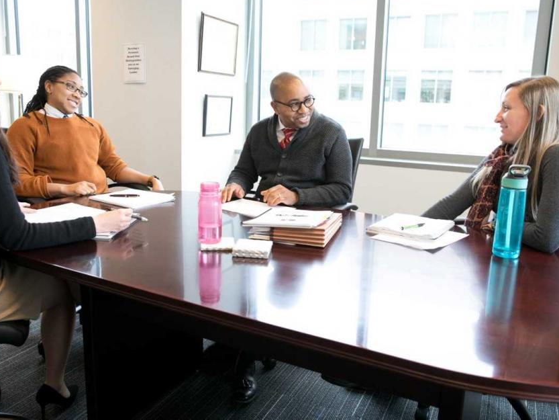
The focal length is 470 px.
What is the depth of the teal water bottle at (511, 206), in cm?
122.7
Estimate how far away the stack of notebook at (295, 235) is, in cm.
139.8
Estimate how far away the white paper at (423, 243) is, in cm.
143.1
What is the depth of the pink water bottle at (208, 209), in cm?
135.0
